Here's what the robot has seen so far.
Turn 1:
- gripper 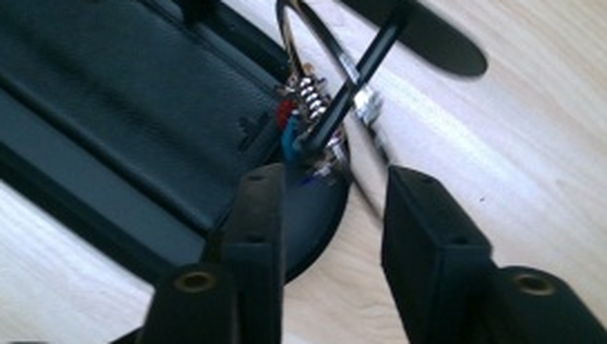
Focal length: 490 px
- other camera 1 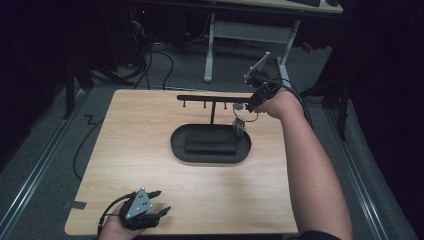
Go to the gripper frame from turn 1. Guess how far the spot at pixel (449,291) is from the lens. 8.0 centimetres or so.
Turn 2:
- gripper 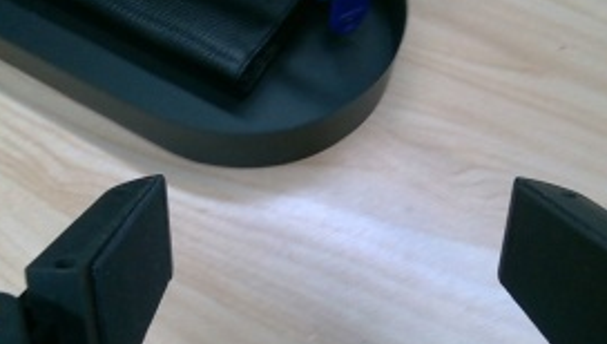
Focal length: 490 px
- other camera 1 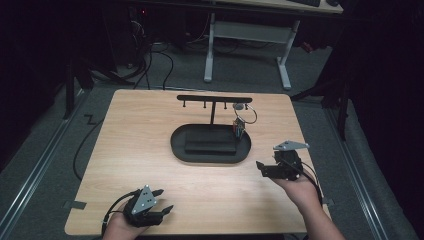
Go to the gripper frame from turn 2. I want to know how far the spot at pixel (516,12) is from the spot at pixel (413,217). approx 14.2 centimetres
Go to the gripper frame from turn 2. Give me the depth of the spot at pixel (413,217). About 21.1 centimetres from the camera.
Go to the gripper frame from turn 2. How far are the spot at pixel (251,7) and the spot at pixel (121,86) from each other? I'd say 7.2 centimetres.
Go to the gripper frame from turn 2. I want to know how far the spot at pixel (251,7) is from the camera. That's 23.4 centimetres.
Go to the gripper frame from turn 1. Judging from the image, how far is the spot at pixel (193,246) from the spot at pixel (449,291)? 23.7 centimetres
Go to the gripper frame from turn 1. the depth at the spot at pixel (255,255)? Somewhere near 7.9 centimetres.
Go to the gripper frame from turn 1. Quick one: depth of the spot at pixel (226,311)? About 6.8 centimetres from the camera.
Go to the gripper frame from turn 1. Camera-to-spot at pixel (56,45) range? It's about 29.4 centimetres away.
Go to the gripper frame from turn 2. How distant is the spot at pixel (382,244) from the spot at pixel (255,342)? Roughly 6.6 centimetres.
